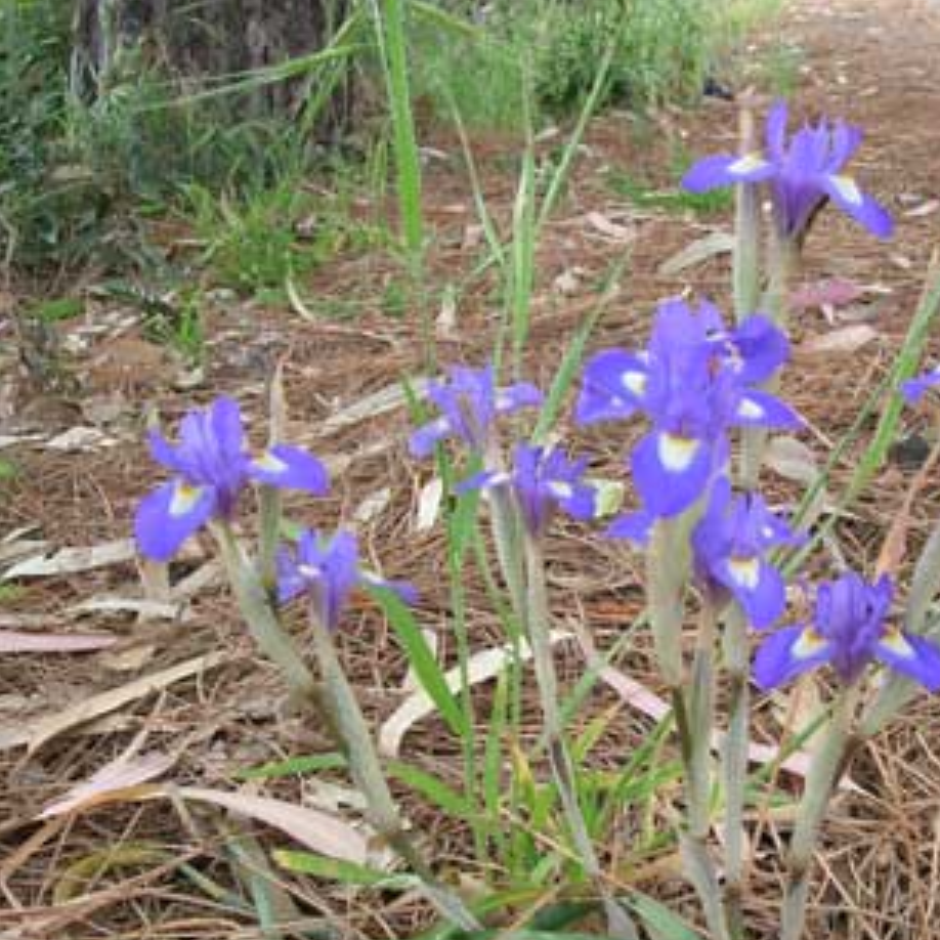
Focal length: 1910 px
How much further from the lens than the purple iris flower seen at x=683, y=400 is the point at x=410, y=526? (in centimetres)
34.1 centimetres

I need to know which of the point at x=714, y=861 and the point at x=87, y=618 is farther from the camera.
The point at x=87, y=618

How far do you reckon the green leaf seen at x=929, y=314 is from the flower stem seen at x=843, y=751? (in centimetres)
10.6 centimetres

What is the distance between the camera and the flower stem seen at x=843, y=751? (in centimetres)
40.4 centimetres

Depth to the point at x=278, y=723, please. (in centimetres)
58.2 centimetres

